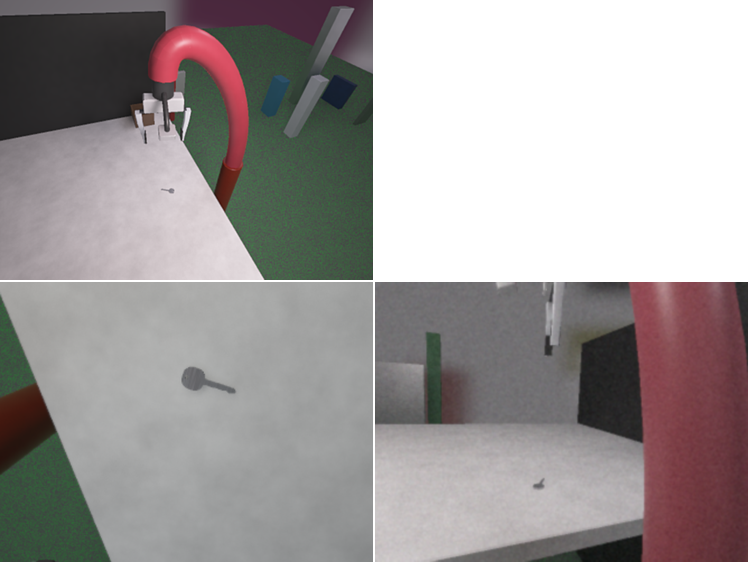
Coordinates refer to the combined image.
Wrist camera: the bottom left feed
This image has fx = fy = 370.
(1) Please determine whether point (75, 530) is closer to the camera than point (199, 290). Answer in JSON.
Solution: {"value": false}
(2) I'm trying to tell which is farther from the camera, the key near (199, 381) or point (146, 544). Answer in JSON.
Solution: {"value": "point (146, 544)"}
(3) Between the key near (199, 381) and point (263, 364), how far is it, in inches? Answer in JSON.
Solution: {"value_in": 2.5}
